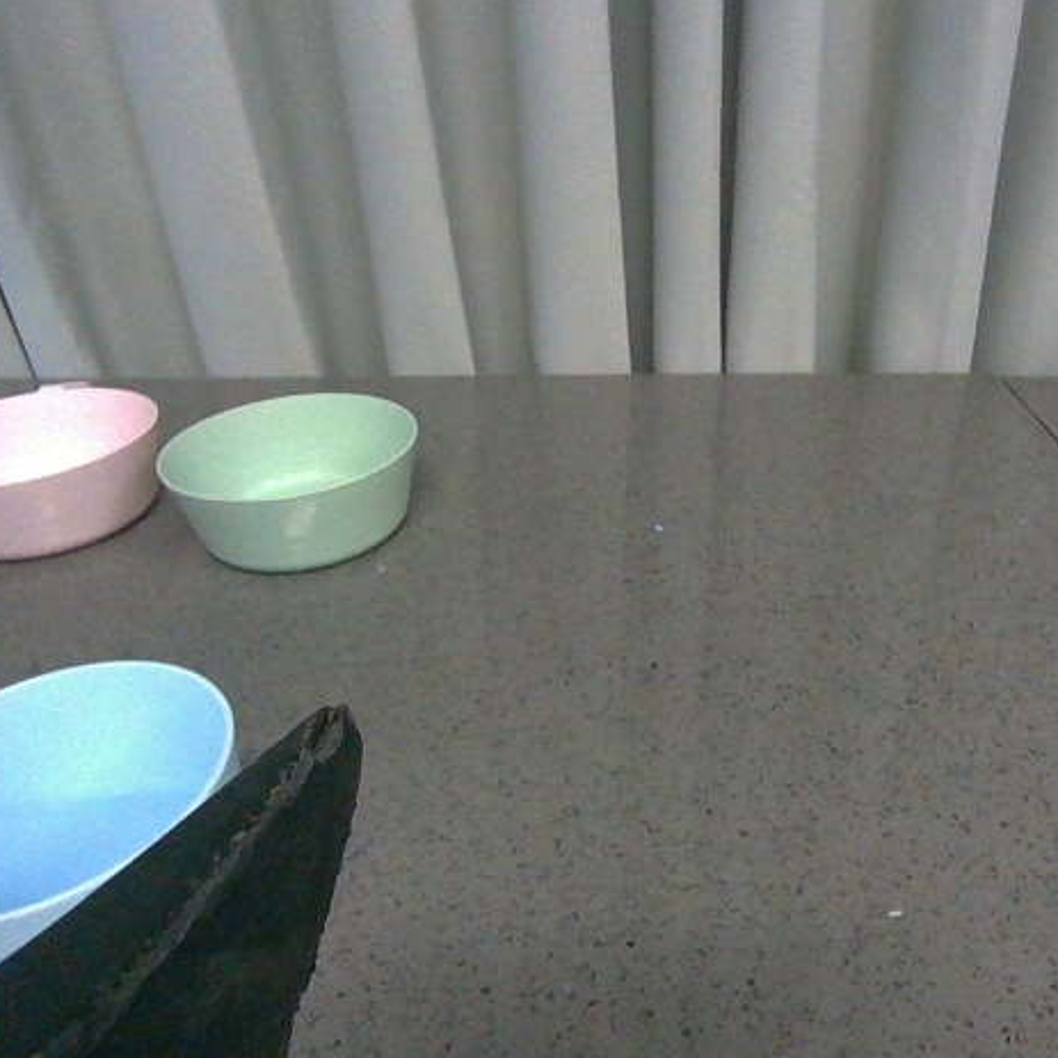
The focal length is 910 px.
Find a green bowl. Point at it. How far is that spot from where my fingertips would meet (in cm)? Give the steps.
Where the fingertips would meet: at (698, 724), depth ≈ 10.0 cm
Green bowl: at (273, 476), depth ≈ 47.6 cm
Ahead = object depth - fingertip depth = 47.6 - 10.0 = 37.6 cm
Right of the fingertips ≈ -19.4 cm
Down from the fingertips ≈ -4.6 cm
Total distance = √(ahead² + right² + down²) = √(37.6² + (-19.4)² + (-4.6)²) = 42.6 cm
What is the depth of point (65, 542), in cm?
42.3
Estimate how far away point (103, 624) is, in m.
0.38
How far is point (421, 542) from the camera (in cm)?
43.4
